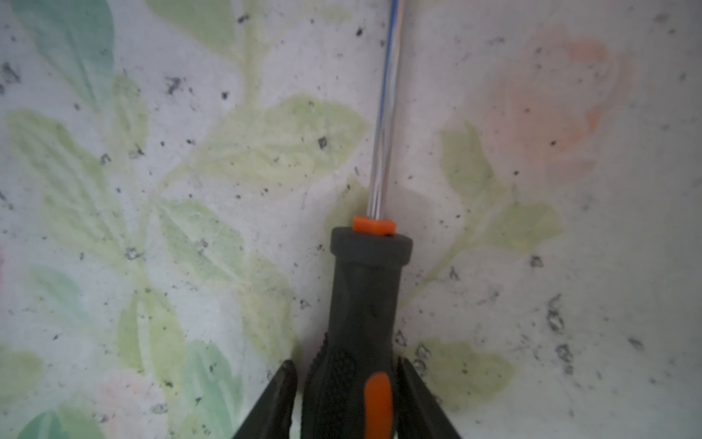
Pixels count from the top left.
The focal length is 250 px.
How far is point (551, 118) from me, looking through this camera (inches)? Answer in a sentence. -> Point (551, 118) appears at a camera distance of 3.1 inches.
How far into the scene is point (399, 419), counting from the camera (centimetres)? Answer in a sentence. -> The z-distance from the camera to point (399, 419) is 8.0 centimetres.
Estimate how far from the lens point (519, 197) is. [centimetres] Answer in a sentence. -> The distance between the lens and point (519, 197) is 8.3 centimetres.
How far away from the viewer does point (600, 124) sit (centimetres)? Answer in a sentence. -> The camera sees point (600, 124) at a depth of 7.9 centimetres.
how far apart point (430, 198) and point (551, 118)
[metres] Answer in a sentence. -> The estimated distance from point (551, 118) to point (430, 198) is 0.044 metres.
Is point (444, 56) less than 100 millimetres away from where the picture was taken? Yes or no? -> yes
